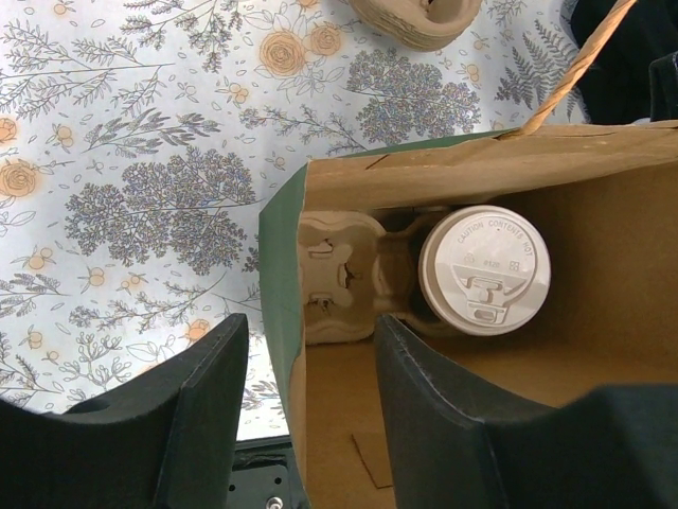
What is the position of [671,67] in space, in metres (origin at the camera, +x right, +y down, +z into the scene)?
(0.195, -0.110, 0.275)

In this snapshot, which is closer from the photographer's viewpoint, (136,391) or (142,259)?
(136,391)

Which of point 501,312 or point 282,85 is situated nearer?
point 501,312

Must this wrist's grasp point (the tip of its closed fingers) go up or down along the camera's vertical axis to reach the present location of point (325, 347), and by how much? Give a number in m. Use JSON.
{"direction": "down", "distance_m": 0.056}

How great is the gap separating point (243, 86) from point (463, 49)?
0.688 feet

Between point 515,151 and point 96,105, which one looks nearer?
point 515,151

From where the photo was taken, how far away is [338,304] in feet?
1.272

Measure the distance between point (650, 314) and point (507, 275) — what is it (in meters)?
0.083

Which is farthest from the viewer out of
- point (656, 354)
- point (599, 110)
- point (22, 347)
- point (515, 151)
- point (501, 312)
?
point (599, 110)

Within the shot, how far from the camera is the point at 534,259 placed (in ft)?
1.029

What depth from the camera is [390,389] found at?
0.376 ft

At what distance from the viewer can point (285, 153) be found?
0.397m

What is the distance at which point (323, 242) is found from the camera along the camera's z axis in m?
0.381

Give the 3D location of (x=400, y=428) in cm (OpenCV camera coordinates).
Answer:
(1.4, 3.9, 10.2)

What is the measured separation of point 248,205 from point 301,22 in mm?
166

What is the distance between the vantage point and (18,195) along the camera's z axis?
35.0cm

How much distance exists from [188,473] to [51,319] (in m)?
0.350

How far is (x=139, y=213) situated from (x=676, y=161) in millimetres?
362

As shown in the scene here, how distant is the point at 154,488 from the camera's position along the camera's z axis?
2.44 inches

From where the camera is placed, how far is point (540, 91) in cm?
45.2

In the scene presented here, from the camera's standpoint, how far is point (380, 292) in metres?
0.384

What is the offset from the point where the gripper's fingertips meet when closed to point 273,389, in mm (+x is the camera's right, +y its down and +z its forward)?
(-49, 99, 250)

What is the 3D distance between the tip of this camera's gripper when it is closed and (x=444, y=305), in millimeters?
184

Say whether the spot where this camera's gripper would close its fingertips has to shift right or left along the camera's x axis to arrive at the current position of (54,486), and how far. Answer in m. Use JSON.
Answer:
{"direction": "left", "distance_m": 0.020}

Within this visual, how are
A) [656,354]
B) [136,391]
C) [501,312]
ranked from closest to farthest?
[136,391]
[656,354]
[501,312]

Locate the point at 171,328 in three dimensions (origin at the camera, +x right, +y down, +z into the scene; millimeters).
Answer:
(-142, 62, 378)

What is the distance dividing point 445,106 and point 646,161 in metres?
0.220
